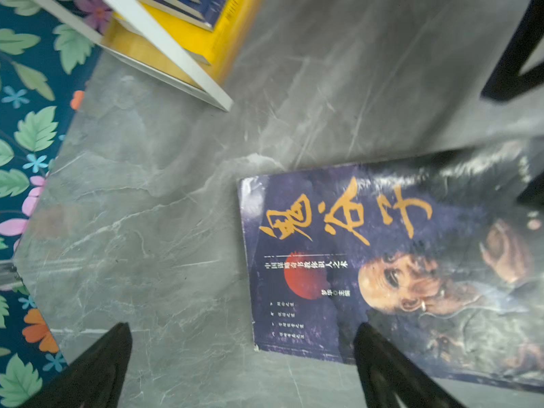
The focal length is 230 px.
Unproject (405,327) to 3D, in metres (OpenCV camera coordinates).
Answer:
(0.095, 0.085, 0.179)

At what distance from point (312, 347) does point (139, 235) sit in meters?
0.229

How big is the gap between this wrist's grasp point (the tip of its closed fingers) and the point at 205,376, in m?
0.192

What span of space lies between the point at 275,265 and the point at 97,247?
26.8 cm

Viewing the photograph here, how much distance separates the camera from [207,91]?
202mm

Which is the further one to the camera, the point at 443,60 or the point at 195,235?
the point at 195,235

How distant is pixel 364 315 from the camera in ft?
0.614

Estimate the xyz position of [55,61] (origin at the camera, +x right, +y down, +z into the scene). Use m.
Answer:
(-0.330, -0.204, 0.309)

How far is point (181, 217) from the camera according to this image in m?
0.255

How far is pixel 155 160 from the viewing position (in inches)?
10.78

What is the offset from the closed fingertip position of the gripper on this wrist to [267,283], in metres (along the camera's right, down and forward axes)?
(0.007, 0.017, 0.117)

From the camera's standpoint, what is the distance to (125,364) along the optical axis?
83 mm

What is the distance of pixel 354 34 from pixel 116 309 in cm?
39.2

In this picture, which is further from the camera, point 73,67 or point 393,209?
point 73,67

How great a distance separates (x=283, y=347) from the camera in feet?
0.659

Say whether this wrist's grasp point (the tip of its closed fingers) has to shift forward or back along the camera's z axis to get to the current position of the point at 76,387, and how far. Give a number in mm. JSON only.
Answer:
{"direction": "back", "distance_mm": 35}

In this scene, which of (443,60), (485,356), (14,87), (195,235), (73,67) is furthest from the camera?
(73,67)

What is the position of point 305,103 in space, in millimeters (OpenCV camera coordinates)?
(29, -88, 222)

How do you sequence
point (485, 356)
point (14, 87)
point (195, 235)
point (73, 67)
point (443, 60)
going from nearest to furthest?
point (485, 356) < point (443, 60) < point (195, 235) < point (14, 87) < point (73, 67)

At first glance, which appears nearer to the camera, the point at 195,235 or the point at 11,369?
the point at 195,235

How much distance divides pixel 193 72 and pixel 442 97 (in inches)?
7.62

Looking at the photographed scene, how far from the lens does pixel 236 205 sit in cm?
23.6

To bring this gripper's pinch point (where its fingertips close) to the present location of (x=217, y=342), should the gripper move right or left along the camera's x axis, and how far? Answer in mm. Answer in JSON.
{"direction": "left", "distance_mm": 45}

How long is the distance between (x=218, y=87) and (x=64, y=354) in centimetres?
42.3

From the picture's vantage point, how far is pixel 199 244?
24.5 cm

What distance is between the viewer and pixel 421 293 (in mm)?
177

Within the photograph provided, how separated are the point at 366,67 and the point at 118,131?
310mm
